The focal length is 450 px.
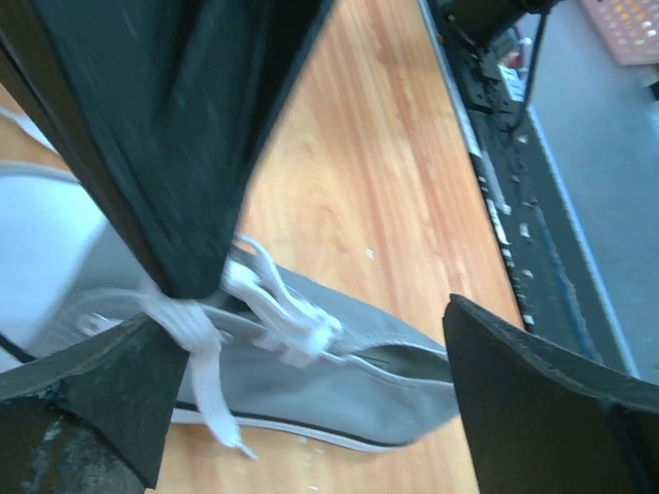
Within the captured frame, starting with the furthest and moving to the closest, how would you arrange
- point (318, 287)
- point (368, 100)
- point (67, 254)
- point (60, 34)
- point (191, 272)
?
point (368, 100) > point (318, 287) > point (67, 254) > point (191, 272) > point (60, 34)

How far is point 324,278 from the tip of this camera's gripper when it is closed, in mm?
131

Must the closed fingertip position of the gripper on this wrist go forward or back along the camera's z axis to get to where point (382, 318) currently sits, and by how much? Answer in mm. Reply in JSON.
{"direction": "forward", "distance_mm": 72}

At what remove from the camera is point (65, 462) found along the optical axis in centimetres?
7.4

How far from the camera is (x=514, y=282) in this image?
37.8 centimetres

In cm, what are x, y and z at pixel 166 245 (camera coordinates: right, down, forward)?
(-3.2, 0.0, 8.7)

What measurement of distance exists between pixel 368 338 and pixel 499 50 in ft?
1.413

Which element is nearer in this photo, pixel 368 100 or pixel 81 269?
pixel 81 269

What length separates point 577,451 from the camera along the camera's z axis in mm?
75

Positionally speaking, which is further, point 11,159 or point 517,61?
point 517,61

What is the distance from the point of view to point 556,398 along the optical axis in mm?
81

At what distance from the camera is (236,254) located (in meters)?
0.189

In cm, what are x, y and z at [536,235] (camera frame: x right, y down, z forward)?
(19.3, -1.1, 41.7)

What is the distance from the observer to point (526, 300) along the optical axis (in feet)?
1.236

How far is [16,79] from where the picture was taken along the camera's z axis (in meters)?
0.071

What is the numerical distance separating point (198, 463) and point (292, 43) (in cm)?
19.1

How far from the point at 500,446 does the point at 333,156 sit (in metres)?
0.246

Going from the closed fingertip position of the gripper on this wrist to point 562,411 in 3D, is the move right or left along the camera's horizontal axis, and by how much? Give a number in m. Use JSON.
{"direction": "right", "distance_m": 0.045}

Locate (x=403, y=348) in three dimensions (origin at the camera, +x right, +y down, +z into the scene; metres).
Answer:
(0.036, 0.050, 0.218)

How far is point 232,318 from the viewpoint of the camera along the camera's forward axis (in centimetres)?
17.8

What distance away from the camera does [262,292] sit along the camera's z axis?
0.179m

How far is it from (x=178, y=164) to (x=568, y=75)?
64.3cm

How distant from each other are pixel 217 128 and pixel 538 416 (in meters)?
0.086

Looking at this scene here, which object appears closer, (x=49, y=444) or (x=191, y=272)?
(x=49, y=444)

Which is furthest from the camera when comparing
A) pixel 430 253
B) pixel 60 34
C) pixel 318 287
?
pixel 430 253

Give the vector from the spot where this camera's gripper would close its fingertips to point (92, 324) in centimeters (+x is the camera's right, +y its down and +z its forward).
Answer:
(-8.6, 1.1, 1.7)
